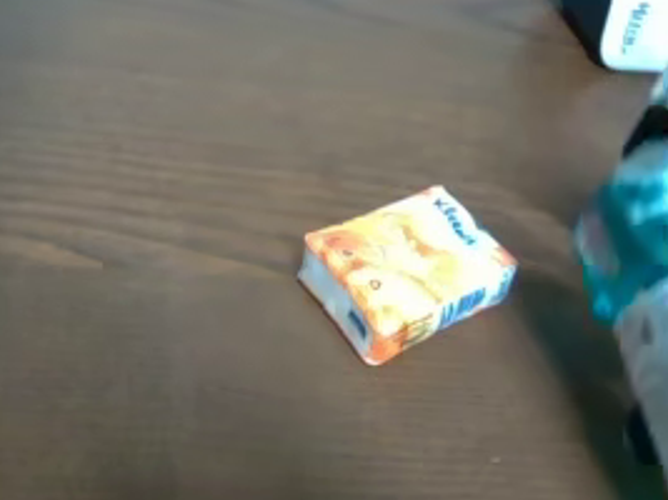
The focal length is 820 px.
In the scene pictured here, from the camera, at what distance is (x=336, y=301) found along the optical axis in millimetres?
316

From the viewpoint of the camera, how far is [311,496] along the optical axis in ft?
0.894

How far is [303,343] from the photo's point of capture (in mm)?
316

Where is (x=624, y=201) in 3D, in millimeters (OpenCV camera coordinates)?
(95, -16, 263)

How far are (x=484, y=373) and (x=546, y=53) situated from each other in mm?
262

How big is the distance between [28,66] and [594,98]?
317 mm

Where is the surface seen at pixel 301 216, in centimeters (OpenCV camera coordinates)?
(-1.4, -1.6, 36.6)

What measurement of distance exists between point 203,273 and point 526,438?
0.141 meters

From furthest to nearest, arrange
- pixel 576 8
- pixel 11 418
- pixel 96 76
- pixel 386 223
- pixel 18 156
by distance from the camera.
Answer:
1. pixel 576 8
2. pixel 96 76
3. pixel 18 156
4. pixel 386 223
5. pixel 11 418

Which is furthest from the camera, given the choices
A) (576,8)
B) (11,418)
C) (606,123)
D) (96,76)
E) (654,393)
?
(576,8)

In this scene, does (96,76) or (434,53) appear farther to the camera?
(434,53)

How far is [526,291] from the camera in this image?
1.158 ft

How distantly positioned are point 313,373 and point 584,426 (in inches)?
4.06

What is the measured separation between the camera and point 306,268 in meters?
0.329

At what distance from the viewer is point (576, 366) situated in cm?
32.8

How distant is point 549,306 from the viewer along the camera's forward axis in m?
0.349

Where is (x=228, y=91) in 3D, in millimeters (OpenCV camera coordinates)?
(-55, -84, 425)

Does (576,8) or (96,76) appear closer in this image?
(96,76)

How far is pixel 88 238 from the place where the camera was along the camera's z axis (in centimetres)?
33.8

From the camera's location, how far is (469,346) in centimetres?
32.6

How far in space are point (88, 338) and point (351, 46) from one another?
251 mm

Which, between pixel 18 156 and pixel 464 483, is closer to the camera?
pixel 464 483

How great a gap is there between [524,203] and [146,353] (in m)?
0.195
